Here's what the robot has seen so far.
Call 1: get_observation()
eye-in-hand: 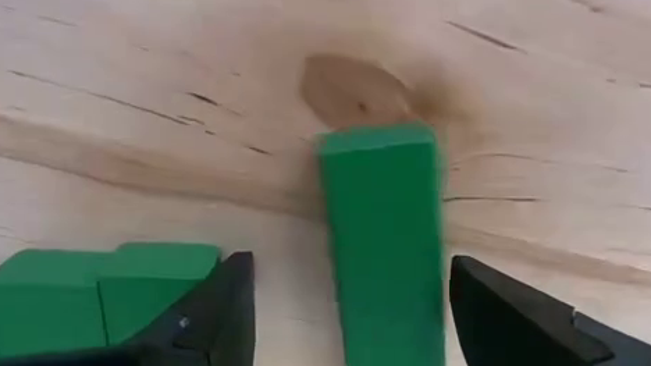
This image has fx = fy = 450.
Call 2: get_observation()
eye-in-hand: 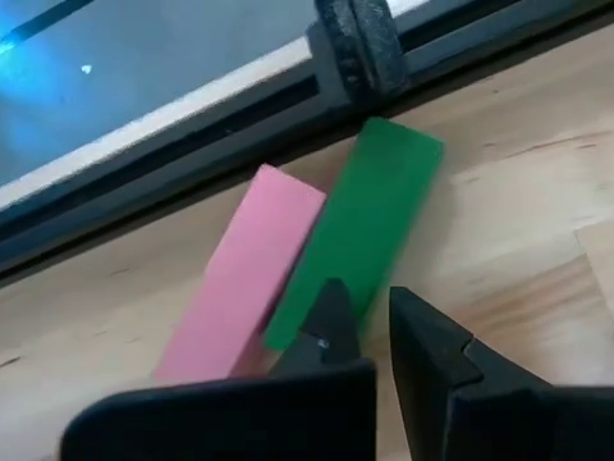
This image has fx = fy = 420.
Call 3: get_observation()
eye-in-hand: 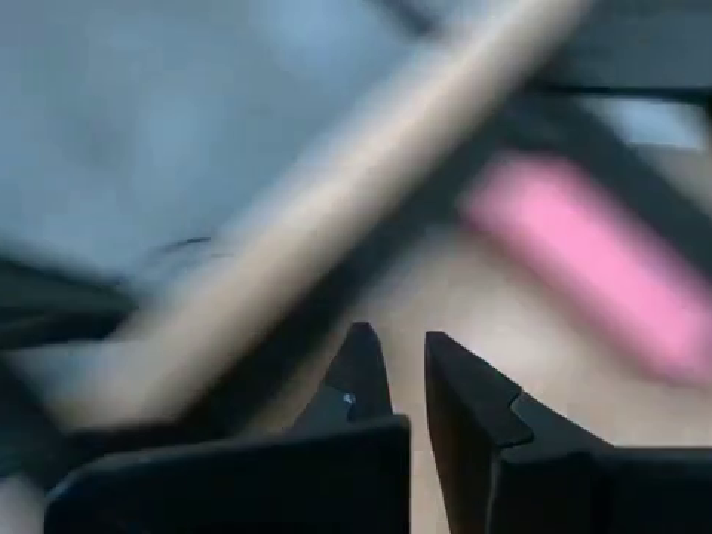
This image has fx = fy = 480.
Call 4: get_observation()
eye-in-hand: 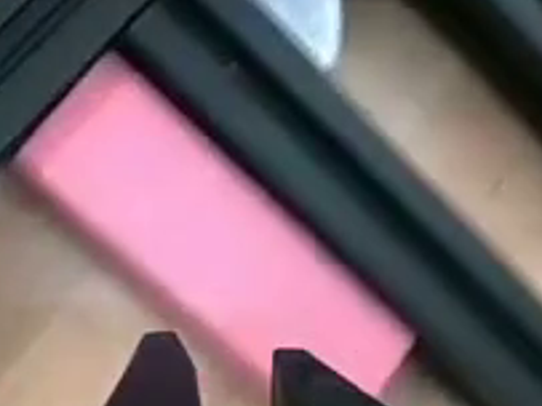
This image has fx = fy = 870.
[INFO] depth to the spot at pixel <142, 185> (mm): 143
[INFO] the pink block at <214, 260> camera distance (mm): 146
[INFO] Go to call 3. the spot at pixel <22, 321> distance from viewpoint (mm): 133
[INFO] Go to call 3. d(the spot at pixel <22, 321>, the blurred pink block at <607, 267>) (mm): 160
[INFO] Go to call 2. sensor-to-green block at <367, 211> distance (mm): 118
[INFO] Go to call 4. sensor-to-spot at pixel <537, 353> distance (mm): 165
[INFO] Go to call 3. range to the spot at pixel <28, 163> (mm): 154
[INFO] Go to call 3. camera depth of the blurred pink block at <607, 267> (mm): 131
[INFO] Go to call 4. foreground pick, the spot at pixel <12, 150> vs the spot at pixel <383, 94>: spot at pixel <12, 150>
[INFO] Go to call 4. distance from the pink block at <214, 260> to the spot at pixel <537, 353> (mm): 65
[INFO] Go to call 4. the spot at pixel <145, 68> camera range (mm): 143
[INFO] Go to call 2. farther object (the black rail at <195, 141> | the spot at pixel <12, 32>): spot at pixel <12, 32>
